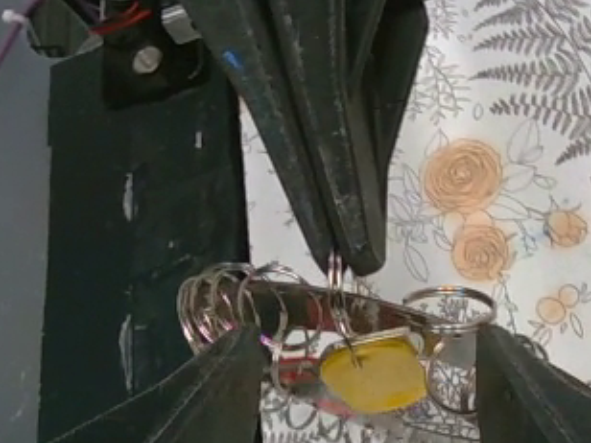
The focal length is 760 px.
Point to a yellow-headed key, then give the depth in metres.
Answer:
(373, 376), 0.181 metres

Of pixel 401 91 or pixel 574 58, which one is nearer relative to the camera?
pixel 401 91

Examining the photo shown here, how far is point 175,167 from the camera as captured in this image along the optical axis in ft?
1.43

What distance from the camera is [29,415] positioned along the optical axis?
1.333 ft

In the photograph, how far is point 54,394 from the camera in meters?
0.40

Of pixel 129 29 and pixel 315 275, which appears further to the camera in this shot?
pixel 129 29

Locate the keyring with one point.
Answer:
(307, 305)

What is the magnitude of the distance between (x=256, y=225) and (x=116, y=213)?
92 millimetres

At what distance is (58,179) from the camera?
0.47m

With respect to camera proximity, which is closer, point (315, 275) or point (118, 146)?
point (315, 275)

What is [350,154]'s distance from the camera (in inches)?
6.01

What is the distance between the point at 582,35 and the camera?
36.2cm

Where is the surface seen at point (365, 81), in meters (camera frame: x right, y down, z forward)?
(0.017, -0.033, 0.177)

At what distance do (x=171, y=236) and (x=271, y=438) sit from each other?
5.07 inches

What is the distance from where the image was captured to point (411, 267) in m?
0.35

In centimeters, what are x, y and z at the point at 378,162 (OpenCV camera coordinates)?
(1.9, -1.4, 17.4)

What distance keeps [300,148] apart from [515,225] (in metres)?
0.21

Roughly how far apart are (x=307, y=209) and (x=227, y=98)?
0.30 meters

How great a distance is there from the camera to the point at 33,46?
1.738 feet
